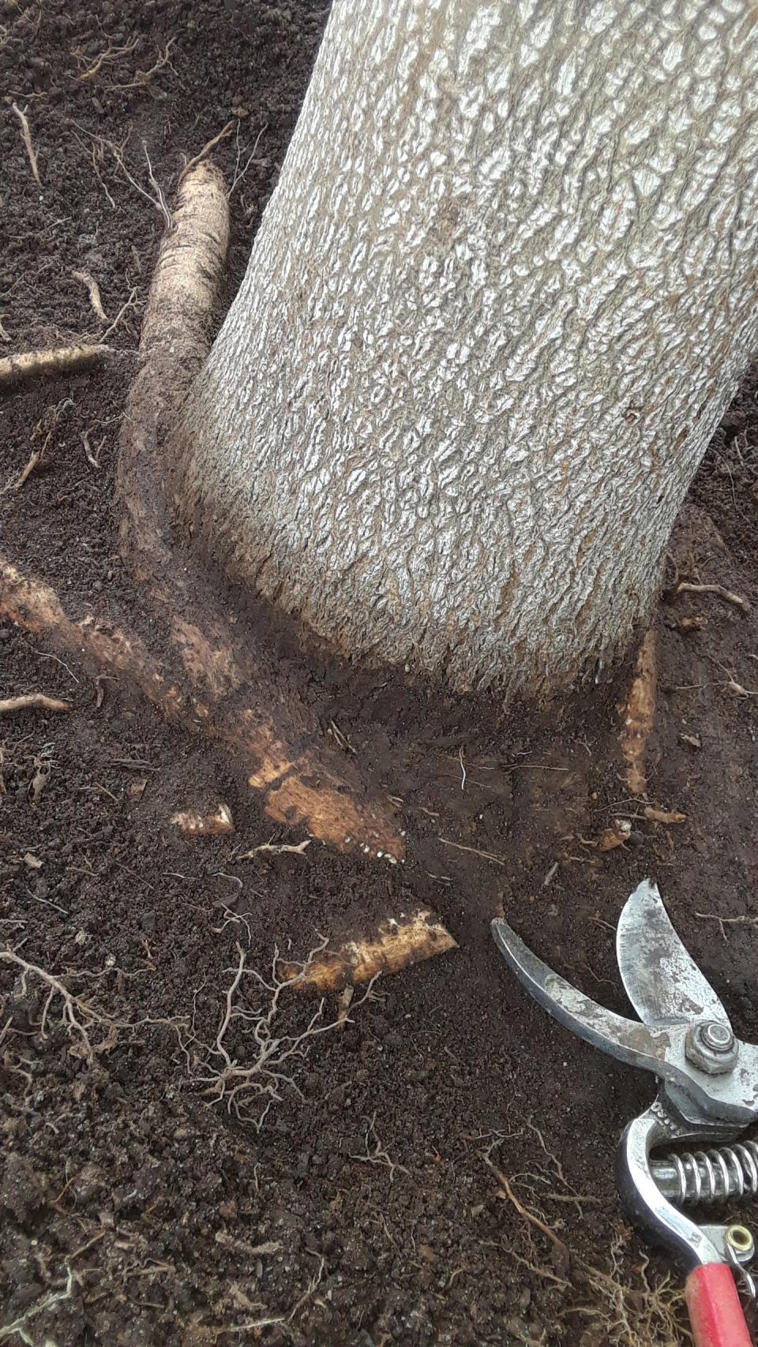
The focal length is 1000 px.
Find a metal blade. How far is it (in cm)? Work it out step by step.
Pixel: (580, 1006)
Edges: (493, 935), (664, 1071)
Span in the image = √((664 − 493)² + (1071 − 935)²) = 218 px
Physical span ≈ 6.7 cm
Distance from the camera = focal length × physical span ÷ span in the image = 1000 × 6.7 ÷ 218 = 30.7 cm
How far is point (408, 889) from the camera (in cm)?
33.0
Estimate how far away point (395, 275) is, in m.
0.265
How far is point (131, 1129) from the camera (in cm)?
26.0
